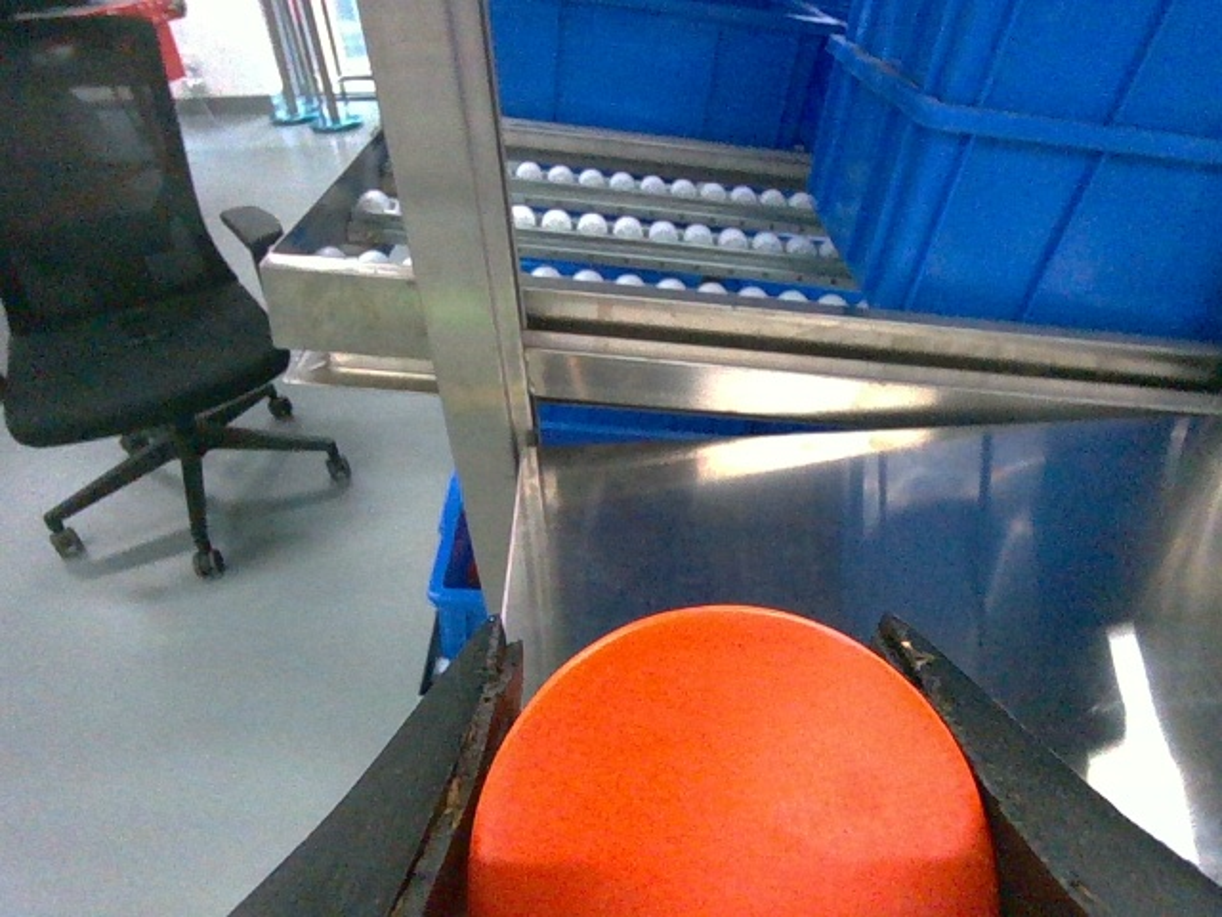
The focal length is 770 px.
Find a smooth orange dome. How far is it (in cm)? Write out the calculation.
Position in the image: (732, 763)
Endpoints: (495, 762), (965, 762)
Span in pixels = 965 − 495 = 470 px
Real span ≈ 4.4 cm
Depth = focal length × real span / span in pixels = 770 × 4.4 / 470 = 7.2 cm
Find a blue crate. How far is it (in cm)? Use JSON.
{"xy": [965, 211], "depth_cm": 59.9}
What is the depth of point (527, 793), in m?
0.067
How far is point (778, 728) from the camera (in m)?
0.069
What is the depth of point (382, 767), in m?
0.071
